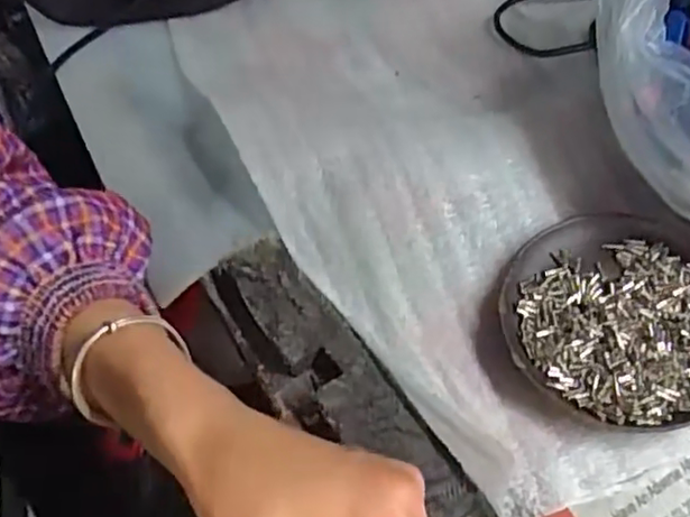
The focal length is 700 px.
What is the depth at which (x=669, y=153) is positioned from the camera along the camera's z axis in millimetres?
325

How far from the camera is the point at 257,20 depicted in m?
0.53

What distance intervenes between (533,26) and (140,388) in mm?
366

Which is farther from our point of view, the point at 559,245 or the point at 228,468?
the point at 559,245

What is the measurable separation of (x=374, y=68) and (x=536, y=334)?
0.757ft

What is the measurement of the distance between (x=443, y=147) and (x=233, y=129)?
13.1 cm

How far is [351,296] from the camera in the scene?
367mm

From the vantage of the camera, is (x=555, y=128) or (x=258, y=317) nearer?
(x=258, y=317)

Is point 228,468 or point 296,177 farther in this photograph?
point 296,177

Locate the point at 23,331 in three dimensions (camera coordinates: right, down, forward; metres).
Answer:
(-0.140, 0.032, 0.316)

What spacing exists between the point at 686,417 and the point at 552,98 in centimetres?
21.2

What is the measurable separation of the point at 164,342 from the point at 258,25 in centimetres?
30.6

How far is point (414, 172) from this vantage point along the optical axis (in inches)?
15.37

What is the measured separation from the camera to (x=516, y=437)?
321 millimetres

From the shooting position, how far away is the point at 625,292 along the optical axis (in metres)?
0.35

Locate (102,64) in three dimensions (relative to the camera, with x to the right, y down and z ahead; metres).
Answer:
(-0.169, -0.136, 0.504)

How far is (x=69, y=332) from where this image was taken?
305 millimetres

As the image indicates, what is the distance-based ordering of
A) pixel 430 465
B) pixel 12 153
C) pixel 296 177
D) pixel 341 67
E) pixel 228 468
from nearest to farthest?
pixel 228 468 < pixel 430 465 < pixel 12 153 < pixel 296 177 < pixel 341 67

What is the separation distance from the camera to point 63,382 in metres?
0.32

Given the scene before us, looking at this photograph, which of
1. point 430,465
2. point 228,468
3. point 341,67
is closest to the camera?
point 228,468

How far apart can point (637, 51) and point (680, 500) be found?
21.1cm

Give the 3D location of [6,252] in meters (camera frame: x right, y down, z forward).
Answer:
(-0.143, -0.002, 0.307)

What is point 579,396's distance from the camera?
1.030 ft
